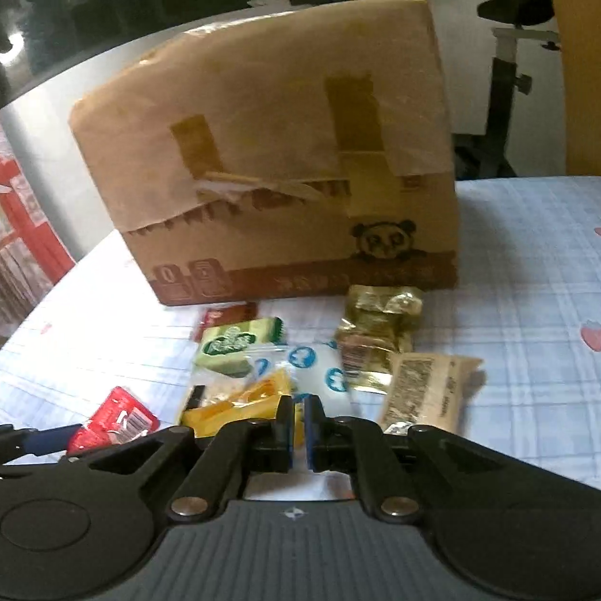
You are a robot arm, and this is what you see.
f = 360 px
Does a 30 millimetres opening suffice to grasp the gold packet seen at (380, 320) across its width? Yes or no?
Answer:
no
